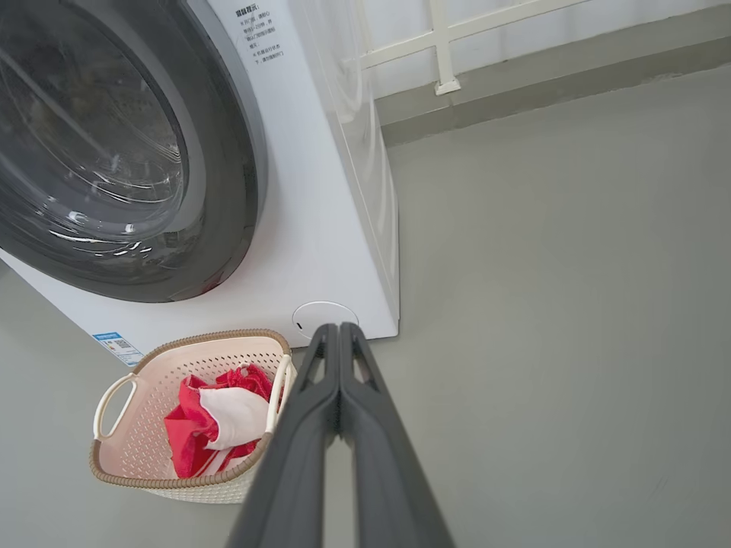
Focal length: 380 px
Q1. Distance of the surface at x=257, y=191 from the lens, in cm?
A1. 36.3

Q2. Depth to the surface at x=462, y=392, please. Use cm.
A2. 48.9

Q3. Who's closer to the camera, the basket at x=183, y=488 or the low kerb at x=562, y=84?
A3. basket

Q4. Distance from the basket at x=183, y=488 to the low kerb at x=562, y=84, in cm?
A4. 113.1

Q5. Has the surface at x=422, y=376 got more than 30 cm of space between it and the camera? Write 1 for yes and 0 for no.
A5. 1

